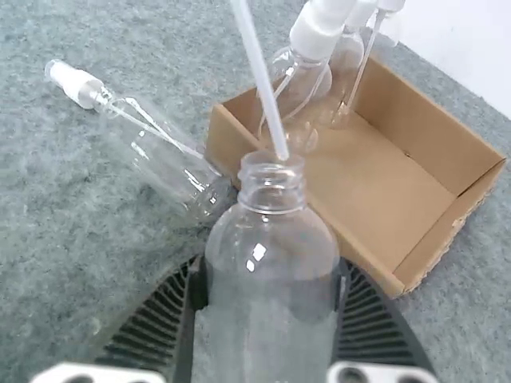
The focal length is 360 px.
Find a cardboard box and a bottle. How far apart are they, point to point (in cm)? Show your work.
Cardboard box: at (398, 179), depth ≈ 29.9 cm
Bottle: at (272, 253), depth ≈ 11.2 cm
Difference in the image plane ≈ 11.3 cm
Depth difference = 29.9 - 11.2 = 18.7 cm
Total distance = √(difference in the image plane² + depth difference²) = √(11.3² + 18.7²) = 21.8 cm
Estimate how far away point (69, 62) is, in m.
0.286
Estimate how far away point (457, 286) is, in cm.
26.2
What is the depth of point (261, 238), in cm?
11.3
